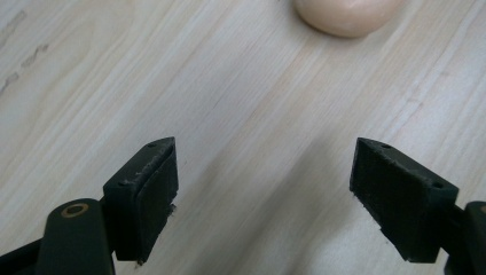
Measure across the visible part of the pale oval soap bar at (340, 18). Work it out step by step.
Real span ≈ 4.0 cm
Edges: (303, 18), (389, 18)
Apparent span = 389 - 303 = 86 px
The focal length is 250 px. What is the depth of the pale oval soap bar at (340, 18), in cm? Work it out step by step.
Depth = focal length × real span / apparent span = 250 × 4.0 / 86 = 11.6 cm
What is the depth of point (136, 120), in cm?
13.5
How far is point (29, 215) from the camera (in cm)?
13.0
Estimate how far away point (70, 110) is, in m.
0.138
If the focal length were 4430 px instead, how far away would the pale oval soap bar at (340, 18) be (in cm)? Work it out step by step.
Depth = focal length × real span / apparent span = 4430 × 4.0 / 86 = 206.0 cm
